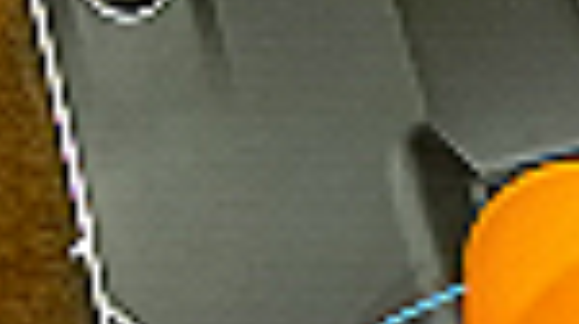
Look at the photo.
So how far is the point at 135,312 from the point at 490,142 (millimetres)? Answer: They're about 250 mm apart.
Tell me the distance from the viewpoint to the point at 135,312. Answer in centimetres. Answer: Looks like 39.8 cm.
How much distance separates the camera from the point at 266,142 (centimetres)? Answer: The camera is 42.8 cm from the point at 266,142.
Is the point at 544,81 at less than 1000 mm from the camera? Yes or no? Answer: yes
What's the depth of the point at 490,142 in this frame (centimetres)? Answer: Estimated at 46.7 cm.
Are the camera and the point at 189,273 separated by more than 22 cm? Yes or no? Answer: yes
